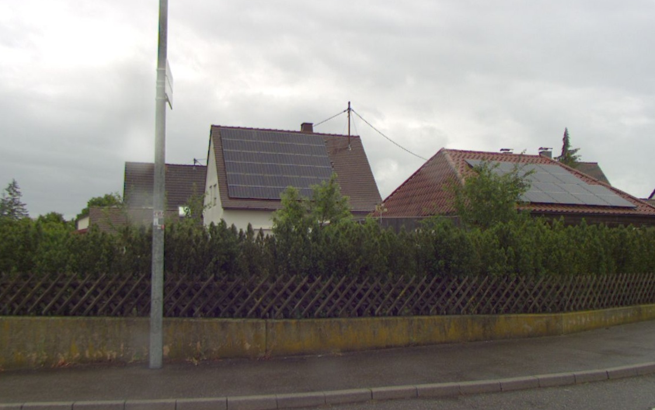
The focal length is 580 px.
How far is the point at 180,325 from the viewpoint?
24.7 ft

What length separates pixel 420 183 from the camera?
23.0 metres

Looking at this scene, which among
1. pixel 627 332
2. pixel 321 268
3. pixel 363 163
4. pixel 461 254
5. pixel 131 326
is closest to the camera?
pixel 131 326

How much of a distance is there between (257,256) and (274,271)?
0.33 metres

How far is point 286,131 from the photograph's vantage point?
34890 millimetres

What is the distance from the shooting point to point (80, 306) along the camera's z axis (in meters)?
7.83

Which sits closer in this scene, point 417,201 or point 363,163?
point 417,201

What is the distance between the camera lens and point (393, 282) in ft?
29.5

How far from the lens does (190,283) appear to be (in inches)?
303

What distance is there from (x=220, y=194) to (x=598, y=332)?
23.5m

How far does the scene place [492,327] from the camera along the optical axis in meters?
9.06

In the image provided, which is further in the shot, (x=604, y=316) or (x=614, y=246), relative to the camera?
(x=614, y=246)

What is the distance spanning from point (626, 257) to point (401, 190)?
42.6 feet

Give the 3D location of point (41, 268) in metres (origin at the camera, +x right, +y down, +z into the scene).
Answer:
(-3.93, 0.83, 7.62)

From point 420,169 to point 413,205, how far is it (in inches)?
79.7

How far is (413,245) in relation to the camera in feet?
30.1

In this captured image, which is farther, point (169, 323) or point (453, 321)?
point (453, 321)

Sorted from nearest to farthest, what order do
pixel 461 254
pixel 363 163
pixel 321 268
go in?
pixel 321 268 < pixel 461 254 < pixel 363 163

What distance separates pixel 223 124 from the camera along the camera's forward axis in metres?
33.6

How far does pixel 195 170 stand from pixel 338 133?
21.3m

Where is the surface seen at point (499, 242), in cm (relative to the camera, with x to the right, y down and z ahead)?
(271, 58, 947)

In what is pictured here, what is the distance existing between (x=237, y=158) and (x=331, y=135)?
674 cm

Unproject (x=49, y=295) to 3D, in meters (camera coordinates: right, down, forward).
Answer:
(-3.76, 1.17, 7.50)
